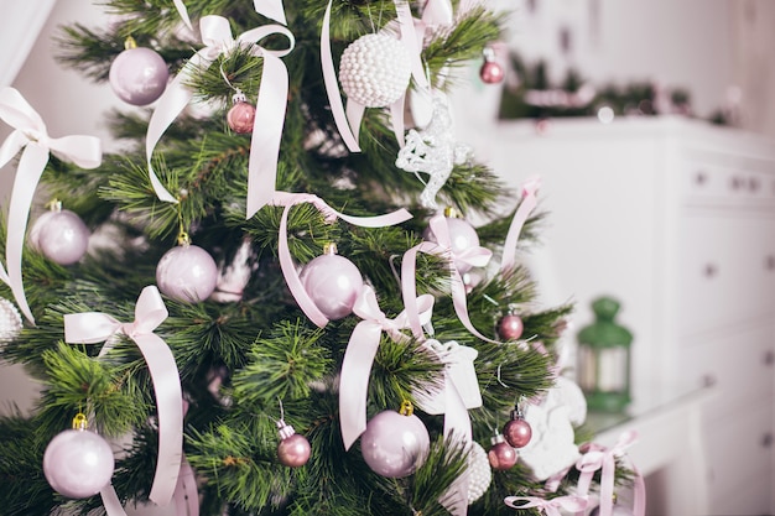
How long is the white ribbon at x=264, y=103 physically?
A) 262mm
B) 174mm
C) 591mm
D) 393mm
Answer: B)
Give an estimate of the overall length of the green lantern.
A) 110mm
B) 194mm
Answer: B)
Could you estimate how far the white ornament ball at x=375, y=71 is from the camera?
A) 626mm
B) 1086mm
C) 361mm
Answer: B)
Wider than 40mm? I mean the glossy pink bauble at x=78, y=463.
A) No
B) Yes
Answer: B)
Does the white ornament ball at x=375, y=71 surpass 37mm in width?
A) No
B) Yes
Answer: B)
I need the width of the green lantern.
A) 44mm
B) 61mm
C) 86mm
D) 31mm
Answer: C)
How much is the width of the pink ribbon at x=156, y=370?
A) 95mm
B) 141mm
C) 43mm
D) 64mm
Answer: A)
